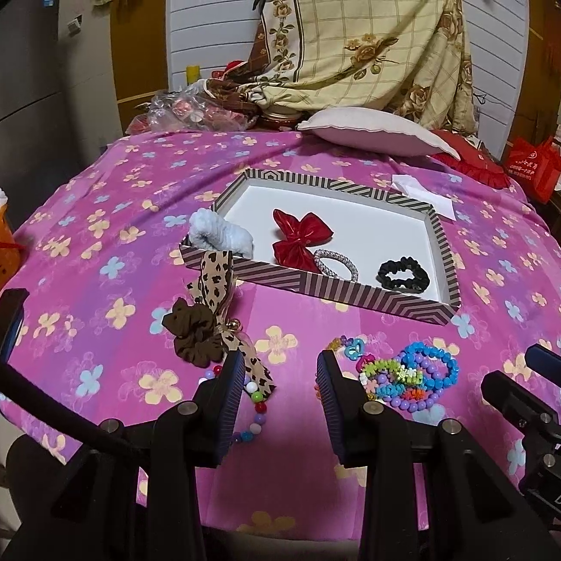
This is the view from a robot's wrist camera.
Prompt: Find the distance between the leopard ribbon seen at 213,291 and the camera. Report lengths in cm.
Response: That's 23.6 cm.

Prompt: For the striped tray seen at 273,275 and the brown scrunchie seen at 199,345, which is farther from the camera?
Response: The striped tray, it's more distant.

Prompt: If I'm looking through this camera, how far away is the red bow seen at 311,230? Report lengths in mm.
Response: Around 345 mm.

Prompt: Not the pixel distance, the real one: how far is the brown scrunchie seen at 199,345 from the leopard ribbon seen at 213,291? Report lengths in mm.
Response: I'd say 52 mm.

